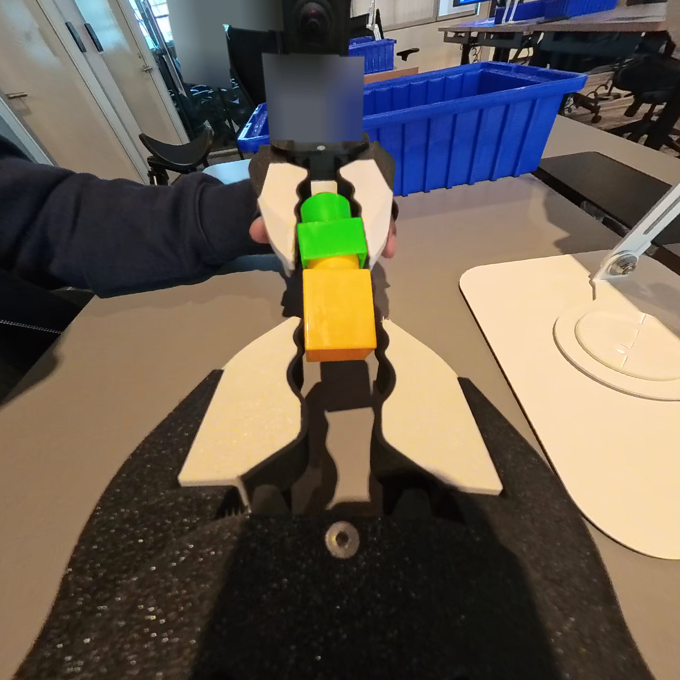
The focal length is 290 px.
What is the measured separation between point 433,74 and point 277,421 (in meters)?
0.673

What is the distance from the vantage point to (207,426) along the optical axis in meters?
0.074

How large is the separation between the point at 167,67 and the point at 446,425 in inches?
193.00

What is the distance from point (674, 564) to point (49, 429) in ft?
1.252

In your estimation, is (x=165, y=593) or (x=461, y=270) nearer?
(x=165, y=593)

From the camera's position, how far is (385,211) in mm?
163

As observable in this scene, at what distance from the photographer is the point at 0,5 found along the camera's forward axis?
5.525 ft

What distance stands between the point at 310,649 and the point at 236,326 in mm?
255

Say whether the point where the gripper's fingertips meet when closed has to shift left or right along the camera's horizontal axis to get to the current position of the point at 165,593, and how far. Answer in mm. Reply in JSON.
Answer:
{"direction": "left", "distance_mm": 27}

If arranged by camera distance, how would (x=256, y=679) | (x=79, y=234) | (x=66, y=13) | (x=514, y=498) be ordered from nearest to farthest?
1. (x=256, y=679)
2. (x=514, y=498)
3. (x=79, y=234)
4. (x=66, y=13)

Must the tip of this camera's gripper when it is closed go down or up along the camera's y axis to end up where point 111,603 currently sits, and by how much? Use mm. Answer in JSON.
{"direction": "down", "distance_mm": 47}

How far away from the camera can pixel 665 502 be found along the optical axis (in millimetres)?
138

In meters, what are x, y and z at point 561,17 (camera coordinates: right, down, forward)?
(1.603, -2.330, 2.062)

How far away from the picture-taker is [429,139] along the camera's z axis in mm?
361

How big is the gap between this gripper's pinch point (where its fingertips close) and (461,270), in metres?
0.193

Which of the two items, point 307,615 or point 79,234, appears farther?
point 79,234

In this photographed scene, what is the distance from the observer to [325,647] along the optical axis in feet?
0.128

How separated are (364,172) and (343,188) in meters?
0.018

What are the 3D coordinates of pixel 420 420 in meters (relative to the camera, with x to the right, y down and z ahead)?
(0.022, 0.022, 0.078)

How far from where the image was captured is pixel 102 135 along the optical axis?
2311 mm

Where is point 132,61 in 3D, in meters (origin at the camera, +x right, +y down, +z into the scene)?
(-2.029, -2.721, 2.787)

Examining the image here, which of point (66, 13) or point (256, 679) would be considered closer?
point (256, 679)

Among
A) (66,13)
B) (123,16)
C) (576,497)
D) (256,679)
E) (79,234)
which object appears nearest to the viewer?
(256,679)

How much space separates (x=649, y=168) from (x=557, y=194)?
0.138 m

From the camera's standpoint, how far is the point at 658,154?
0.397 meters

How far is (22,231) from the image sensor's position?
0.891 feet

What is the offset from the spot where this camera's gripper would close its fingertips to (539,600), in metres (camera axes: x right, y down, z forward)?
(0.030, 0.048, -0.100)
